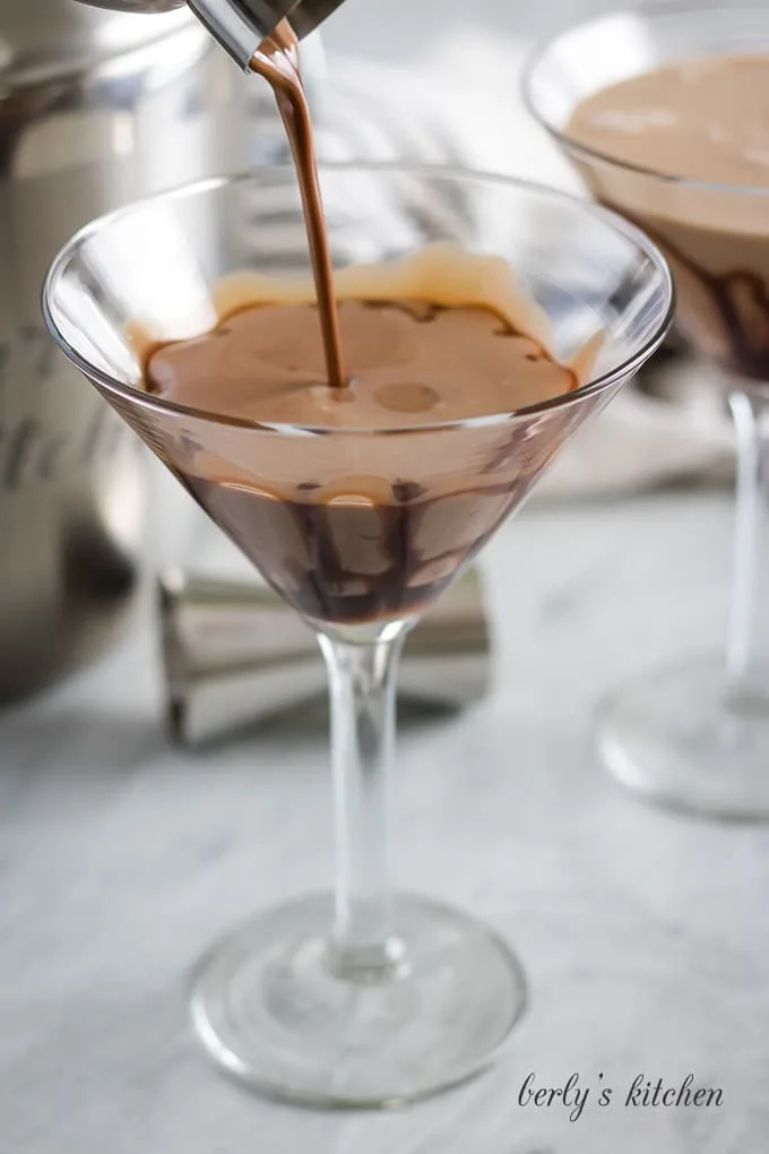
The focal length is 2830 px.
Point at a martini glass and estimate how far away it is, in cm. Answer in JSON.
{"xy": [355, 574], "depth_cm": 49.4}
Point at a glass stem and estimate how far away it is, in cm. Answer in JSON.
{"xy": [362, 795], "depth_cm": 53.9}
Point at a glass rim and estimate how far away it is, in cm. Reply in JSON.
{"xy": [360, 166], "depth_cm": 53.6}
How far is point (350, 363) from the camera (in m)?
0.503
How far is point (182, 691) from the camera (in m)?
0.595
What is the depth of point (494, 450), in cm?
47.0
